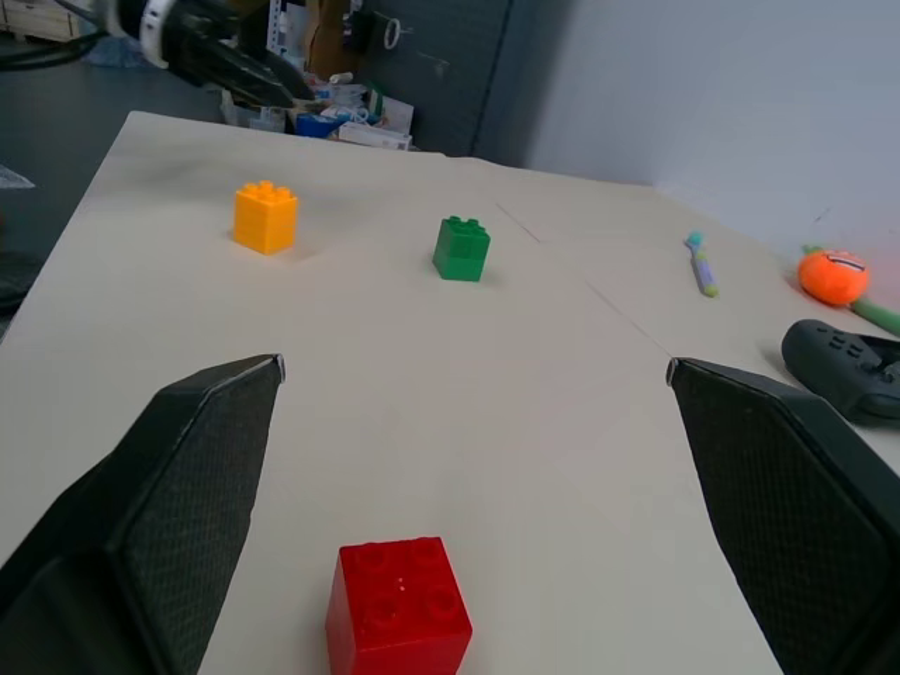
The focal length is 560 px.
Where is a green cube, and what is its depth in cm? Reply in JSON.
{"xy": [461, 248], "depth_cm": 40.9}
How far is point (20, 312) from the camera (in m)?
0.266
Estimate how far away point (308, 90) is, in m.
0.411
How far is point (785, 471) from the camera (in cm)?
6.9
